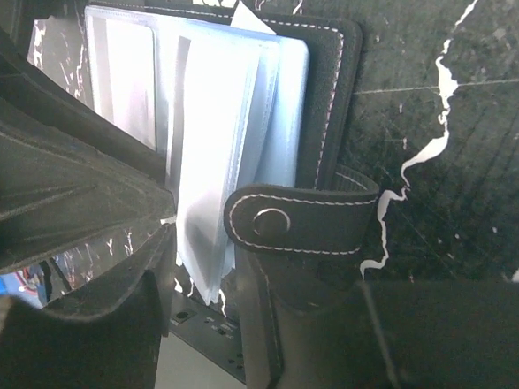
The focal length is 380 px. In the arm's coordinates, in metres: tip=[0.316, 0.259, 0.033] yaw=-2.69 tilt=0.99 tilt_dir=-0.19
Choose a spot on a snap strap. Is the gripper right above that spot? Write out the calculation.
Snap strap: at (294, 221)
Where the gripper would land: (205, 229)
Gap right in the picture: about 0.047 m
Gap up in the picture: about 0.023 m
Picture right, in the arm's axes = (cos(yaw), sin(yaw)) = (cos(-2.69), sin(-2.69)) = (-0.900, -0.436)
Picture up, in the arm's axes = (-sin(yaw), cos(yaw)) = (0.436, -0.900)
Move = gap right * picture right + gap up * picture up = 0.047 * (-0.900, -0.436) + 0.023 * (0.436, -0.900) = (-0.032, -0.041) m
Target = tip + move = (0.316, 0.259) + (-0.032, -0.041) = (0.284, 0.218) m
Length of the move = sqrt((-0.032)^2 + (-0.041)^2) = 0.052 m
Lined up (within 0.02 m)? 0.052 >= 0.02, so no
